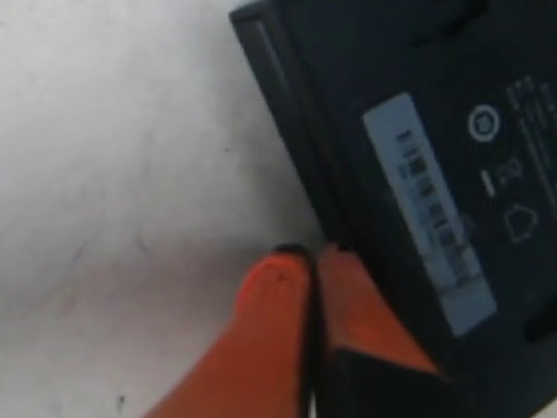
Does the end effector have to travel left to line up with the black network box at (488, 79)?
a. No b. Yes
a
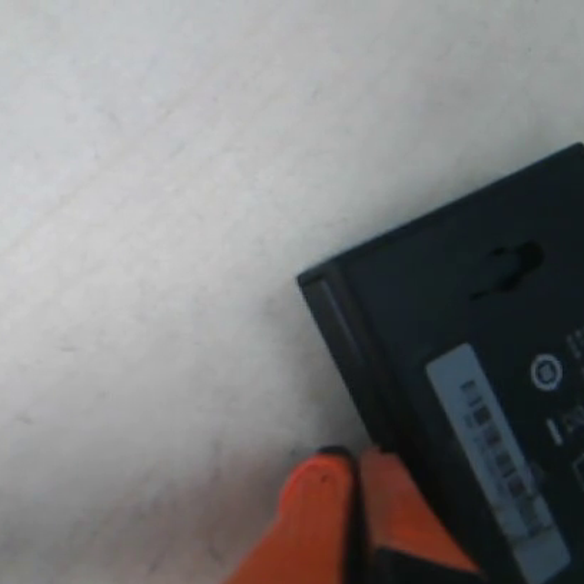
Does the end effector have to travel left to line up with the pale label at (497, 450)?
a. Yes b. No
b
